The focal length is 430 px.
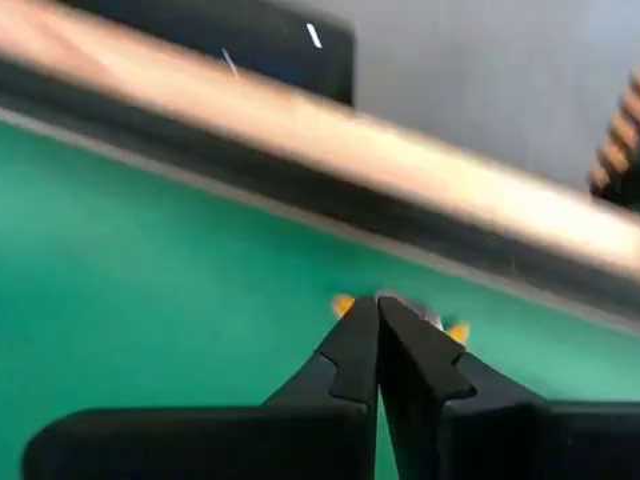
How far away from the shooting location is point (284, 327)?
0.633 ft

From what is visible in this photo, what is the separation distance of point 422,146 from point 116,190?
132 mm

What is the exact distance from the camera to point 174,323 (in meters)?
0.194

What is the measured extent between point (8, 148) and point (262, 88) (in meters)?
0.111

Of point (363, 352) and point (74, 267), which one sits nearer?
point (363, 352)

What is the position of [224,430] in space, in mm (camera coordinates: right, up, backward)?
(-8, -15, -35)

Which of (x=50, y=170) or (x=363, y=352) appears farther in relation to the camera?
(x=50, y=170)

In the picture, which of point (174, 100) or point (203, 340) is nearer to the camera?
point (174, 100)

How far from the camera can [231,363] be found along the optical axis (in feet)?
0.638

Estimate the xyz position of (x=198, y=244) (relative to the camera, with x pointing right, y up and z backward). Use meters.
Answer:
(-0.053, -0.002, -0.191)

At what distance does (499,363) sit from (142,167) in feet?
0.592

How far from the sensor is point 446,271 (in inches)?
7.44

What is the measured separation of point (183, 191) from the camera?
0.189 metres

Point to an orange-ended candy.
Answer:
(456,331)

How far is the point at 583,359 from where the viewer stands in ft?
0.628

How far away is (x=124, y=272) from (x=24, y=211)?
0.050 metres

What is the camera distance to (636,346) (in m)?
0.191

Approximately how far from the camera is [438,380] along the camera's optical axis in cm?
6.4
